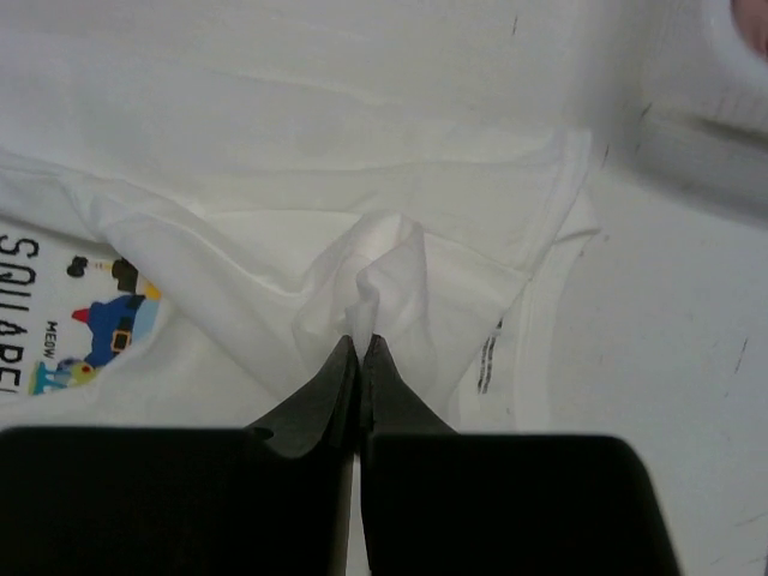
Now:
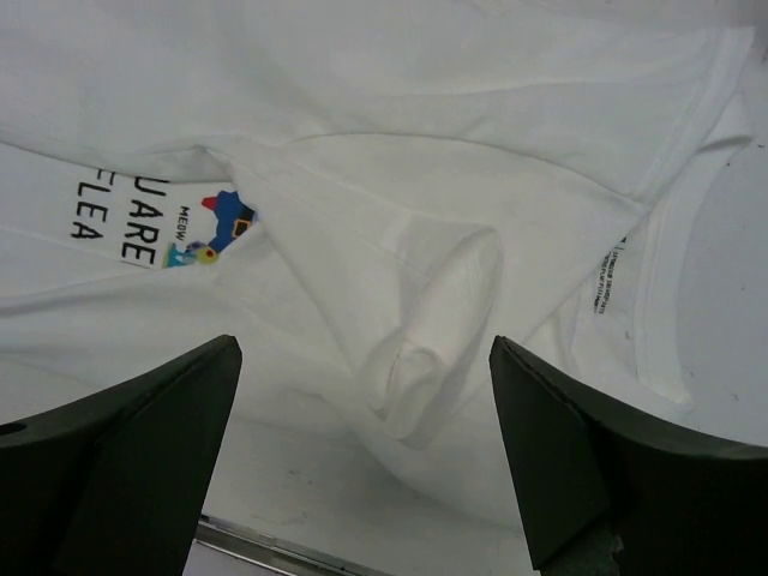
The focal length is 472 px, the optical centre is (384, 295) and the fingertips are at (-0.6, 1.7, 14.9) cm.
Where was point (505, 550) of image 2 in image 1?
out of view
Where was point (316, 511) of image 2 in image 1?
out of view
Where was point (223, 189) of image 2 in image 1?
[97, 299]
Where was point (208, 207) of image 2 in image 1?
[80, 319]
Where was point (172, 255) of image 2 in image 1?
[40, 374]
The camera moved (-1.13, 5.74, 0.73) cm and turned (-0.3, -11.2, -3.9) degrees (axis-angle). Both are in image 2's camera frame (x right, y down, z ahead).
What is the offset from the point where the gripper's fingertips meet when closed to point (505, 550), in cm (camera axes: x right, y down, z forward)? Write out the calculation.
In image 1: out of view, so can't triangulate
Depth by eye ≈ 28.6 cm
Right of the camera ≈ 7.5 cm
Down from the camera ≈ 15.7 cm
From the fingertips = (right, down, depth) - fingertips = (7.5, 15.7, 28.6) - (-0.6, 1.7, 14.9) = (8.1, 14.0, 13.7) cm
If I closed now, would that point be between the fingertips? no
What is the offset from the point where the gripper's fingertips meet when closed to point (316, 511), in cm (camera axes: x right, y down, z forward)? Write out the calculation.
In image 1: out of view, so can't triangulate
Depth by eye ≈ 29.2 cm
Right of the camera ≈ -4.3 cm
Down from the camera ≈ 13.5 cm
From the fingertips = (right, down, depth) - fingertips = (-4.3, 13.5, 29.2) - (-0.6, 1.7, 14.9) = (-3.7, 11.8, 14.3) cm
If I closed now, would that point be between the fingertips? no
